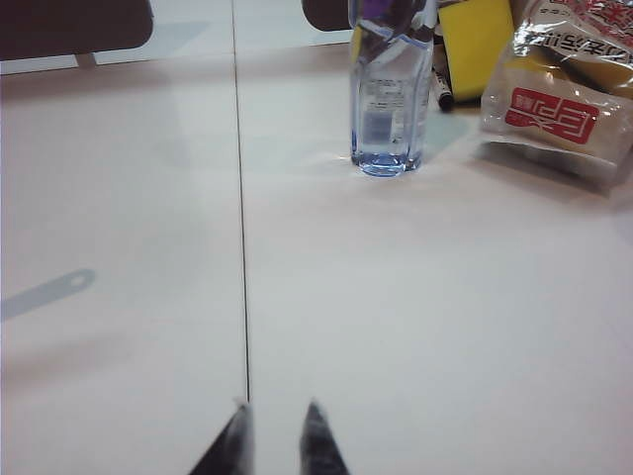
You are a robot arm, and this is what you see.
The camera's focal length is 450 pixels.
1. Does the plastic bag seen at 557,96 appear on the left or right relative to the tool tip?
Right
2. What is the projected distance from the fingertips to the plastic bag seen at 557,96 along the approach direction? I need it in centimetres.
28.4 centimeters
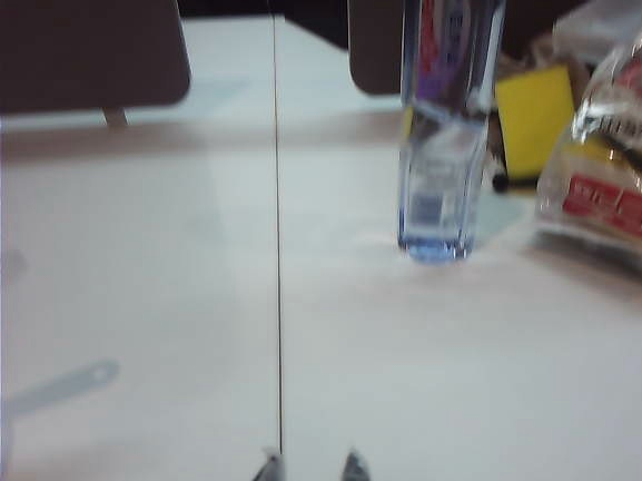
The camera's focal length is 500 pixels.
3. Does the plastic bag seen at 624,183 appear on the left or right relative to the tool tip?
Right
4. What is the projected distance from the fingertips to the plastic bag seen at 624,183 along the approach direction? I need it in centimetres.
27.7 centimeters
